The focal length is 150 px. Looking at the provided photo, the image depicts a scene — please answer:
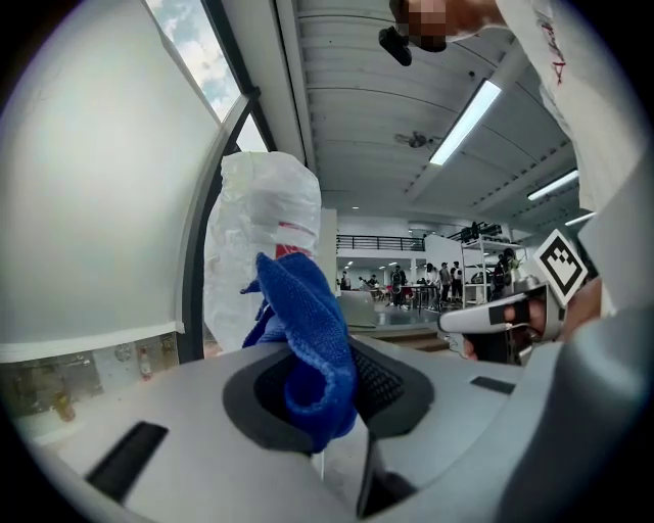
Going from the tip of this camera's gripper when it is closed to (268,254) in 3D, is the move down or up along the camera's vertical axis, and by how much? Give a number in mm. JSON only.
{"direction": "up", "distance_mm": 64}

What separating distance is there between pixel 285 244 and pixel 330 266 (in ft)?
4.131

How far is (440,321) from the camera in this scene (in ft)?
0.521

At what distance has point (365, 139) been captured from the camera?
65.96 inches

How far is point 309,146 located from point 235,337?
83.46 inches

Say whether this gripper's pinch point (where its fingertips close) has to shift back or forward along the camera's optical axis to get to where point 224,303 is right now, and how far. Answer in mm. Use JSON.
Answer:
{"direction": "forward", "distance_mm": 112}

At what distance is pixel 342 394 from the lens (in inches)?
2.66

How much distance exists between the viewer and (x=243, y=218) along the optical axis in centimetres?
24.1

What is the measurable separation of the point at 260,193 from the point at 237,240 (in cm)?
9.1

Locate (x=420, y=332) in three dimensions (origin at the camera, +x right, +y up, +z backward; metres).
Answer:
(1.612, -1.227, -2.276)

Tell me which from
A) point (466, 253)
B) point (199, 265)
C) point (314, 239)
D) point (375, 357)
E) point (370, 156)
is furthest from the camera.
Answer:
point (466, 253)

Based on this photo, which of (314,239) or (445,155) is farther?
(445,155)

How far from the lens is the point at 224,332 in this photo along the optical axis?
0.214 meters

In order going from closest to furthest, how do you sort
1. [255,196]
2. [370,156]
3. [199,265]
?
[255,196], [199,265], [370,156]

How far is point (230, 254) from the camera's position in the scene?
0.239 metres

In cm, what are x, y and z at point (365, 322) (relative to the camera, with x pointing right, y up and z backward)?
(69.3, -109.7, -261.6)

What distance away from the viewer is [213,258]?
240mm

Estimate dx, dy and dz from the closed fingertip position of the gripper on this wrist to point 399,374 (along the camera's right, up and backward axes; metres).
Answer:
(0.025, 0.002, 0.053)

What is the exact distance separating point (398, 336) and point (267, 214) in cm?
264.9

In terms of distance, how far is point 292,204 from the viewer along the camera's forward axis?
0.933ft

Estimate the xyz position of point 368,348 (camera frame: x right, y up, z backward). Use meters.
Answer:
(0.025, -0.054, -0.085)

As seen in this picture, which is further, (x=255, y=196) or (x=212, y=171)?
(x=212, y=171)

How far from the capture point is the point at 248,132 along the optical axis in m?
1.070

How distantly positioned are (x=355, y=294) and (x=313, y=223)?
118.62 inches

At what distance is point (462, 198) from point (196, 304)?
4.334 metres

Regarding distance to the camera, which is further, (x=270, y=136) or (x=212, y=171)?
(x=270, y=136)

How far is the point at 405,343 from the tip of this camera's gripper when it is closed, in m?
2.594
